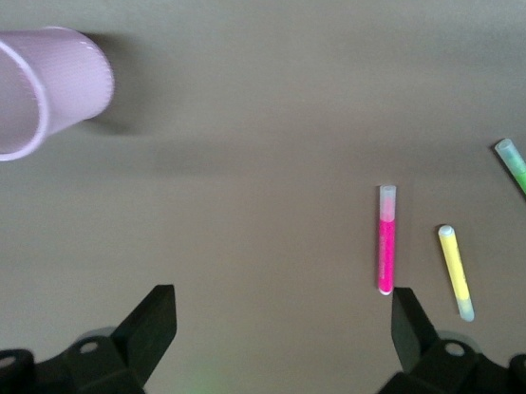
the pink cup position wrt fingertips: 162 millimeters to the left / 121 millimeters up / 97 millimeters forward
planar fingertip move to the marker located at (505, 147): 198 millimeters to the right / 67 millimeters up
the marker located at (505, 147) offset from the jaw tips along pointing direction: 187 millimeters
